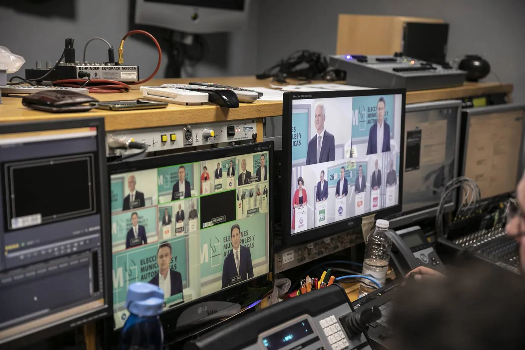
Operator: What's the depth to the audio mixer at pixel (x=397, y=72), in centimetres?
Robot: About 223 cm.
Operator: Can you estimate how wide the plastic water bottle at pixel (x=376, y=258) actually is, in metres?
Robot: Maybe 0.06 m.
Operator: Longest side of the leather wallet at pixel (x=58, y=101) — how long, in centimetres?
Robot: It measures roughly 13 cm.
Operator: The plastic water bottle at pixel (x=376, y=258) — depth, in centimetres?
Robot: That's 197 cm.
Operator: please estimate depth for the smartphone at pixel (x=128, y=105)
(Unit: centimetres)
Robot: Depth: 147 cm.
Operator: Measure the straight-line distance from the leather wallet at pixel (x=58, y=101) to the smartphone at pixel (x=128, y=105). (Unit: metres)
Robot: Best guess: 0.14 m.
